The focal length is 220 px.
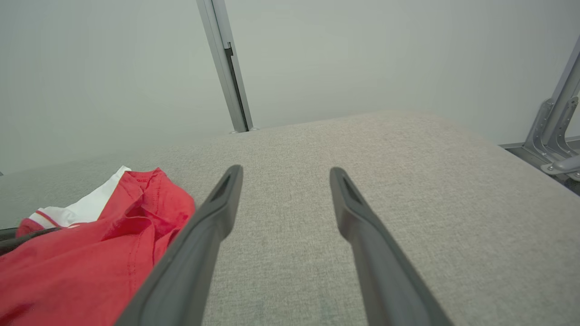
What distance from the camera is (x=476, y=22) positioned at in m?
0.546

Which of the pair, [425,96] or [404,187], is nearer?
[404,187]

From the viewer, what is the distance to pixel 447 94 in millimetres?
654

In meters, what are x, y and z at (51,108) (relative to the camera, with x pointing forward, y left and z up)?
(0.651, 0.735, 0.160)

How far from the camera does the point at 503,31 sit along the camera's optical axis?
553 millimetres

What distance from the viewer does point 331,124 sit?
0.405 m

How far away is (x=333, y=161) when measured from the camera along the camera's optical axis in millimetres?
289

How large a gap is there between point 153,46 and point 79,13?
18.9 cm

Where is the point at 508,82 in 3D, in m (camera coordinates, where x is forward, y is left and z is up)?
(0.628, -0.647, 0.231)

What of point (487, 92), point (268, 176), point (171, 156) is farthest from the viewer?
point (487, 92)

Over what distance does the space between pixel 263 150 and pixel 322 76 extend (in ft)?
1.255

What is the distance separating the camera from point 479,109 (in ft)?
2.216

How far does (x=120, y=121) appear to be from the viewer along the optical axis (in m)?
0.680

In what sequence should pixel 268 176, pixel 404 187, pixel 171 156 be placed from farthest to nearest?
pixel 171 156, pixel 268 176, pixel 404 187

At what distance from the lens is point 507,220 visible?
0.616 ft

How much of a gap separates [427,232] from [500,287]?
0.187 feet

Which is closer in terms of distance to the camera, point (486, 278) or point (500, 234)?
point (486, 278)

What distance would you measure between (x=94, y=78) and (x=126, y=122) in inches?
5.55

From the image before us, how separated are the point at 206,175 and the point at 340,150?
18.5cm

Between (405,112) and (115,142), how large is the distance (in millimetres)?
849

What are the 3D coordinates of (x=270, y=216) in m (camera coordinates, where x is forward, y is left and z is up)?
(0.224, 0.019, -0.056)

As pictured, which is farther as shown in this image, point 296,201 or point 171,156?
point 171,156

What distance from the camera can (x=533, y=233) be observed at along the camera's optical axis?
17.5 cm
